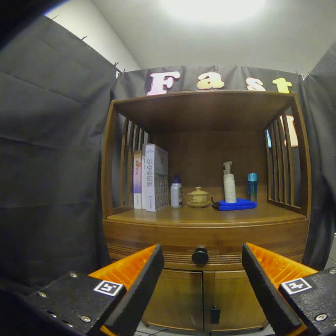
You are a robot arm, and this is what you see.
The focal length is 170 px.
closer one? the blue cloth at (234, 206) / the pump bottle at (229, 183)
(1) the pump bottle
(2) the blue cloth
2
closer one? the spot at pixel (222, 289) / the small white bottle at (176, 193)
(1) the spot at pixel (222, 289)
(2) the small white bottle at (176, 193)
1
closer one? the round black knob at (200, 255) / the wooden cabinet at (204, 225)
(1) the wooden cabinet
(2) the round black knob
2
